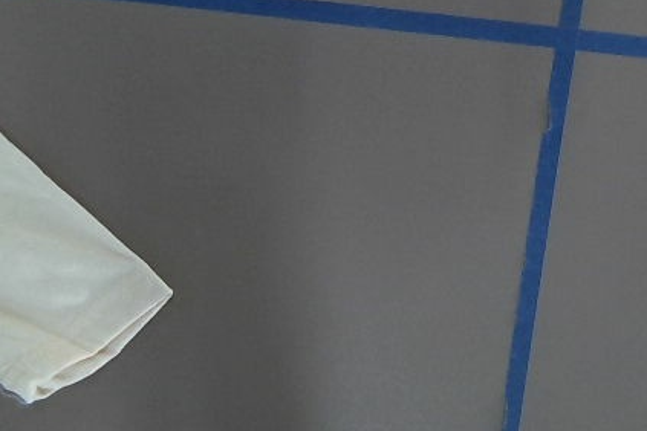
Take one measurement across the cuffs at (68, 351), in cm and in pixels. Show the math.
Actual span ~ 9.5 cm
Opposite edges: (9, 390), (166, 287)
Span in the image = sqrt((166 - 9)**2 + (390 - 287)**2) = 188 px
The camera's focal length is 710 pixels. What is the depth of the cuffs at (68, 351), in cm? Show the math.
Distance from the camera = focal length * actual span / span in the image = 710 * 9.5 / 188 = 35.9 cm
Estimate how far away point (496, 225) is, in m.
0.352
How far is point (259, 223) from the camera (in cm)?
35.3
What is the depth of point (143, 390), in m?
0.365
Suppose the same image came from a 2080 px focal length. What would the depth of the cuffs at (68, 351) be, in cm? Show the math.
Distance from the camera = focal length * actual span / span in the image = 2080 * 9.5 / 188 = 105.1 cm
